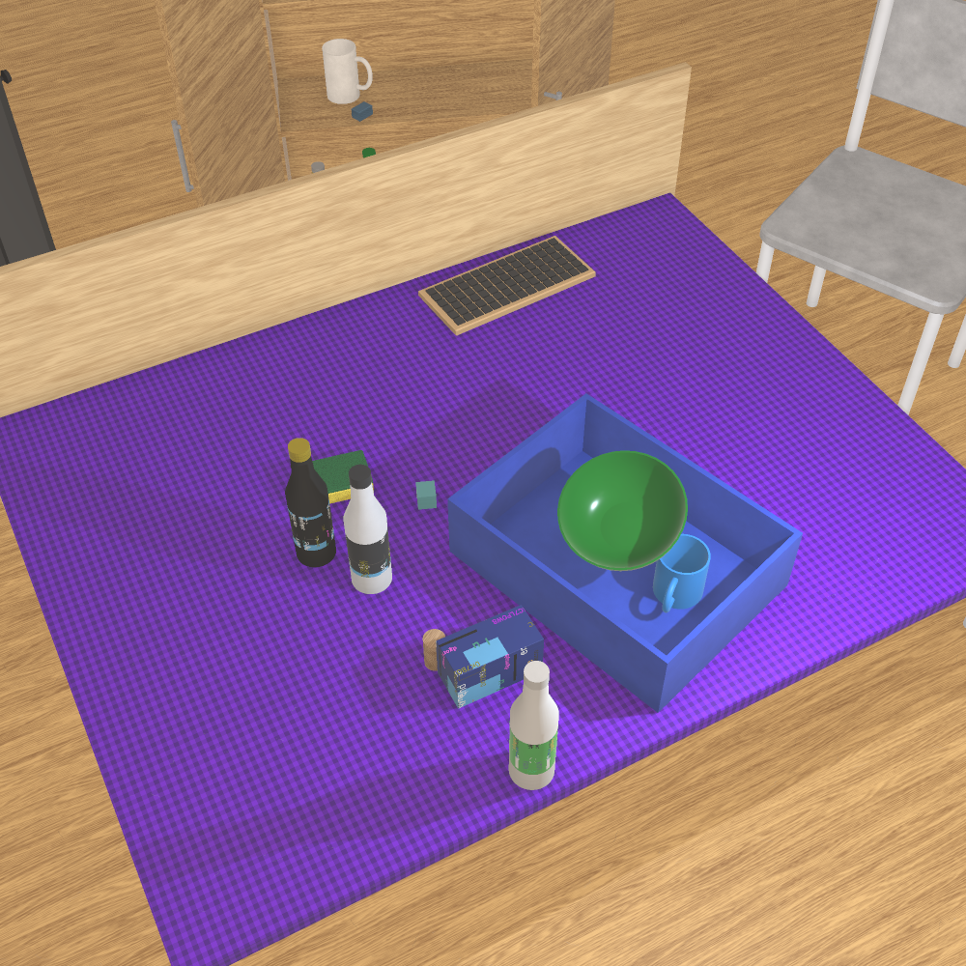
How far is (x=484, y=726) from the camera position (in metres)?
1.672

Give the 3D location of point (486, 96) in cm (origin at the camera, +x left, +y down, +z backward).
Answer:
(-0.7, -85.5, -275.8)

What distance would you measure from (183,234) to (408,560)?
645 millimetres

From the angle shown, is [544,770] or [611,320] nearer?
[544,770]

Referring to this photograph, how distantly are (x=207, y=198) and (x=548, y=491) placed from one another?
38.00 inches

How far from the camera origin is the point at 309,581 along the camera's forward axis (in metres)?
1.835

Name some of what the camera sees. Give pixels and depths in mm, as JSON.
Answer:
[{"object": "keyboard", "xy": [505, 285], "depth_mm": 2256}, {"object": "block", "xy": [426, 495], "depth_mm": 1908}]

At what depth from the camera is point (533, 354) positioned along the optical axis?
216.0 centimetres

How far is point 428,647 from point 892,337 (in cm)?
187.5

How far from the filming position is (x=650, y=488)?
5.913 ft

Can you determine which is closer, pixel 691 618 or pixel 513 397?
pixel 691 618

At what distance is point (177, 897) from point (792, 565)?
0.942m

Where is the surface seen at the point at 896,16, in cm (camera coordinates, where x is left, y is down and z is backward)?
(-85.8, -96.7, -258.9)

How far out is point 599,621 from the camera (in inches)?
65.42

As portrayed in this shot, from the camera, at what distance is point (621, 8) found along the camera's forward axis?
4.204 meters

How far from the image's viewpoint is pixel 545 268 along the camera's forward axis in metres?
2.289

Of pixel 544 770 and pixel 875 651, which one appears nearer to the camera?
pixel 544 770

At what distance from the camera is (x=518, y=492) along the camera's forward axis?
1914 mm
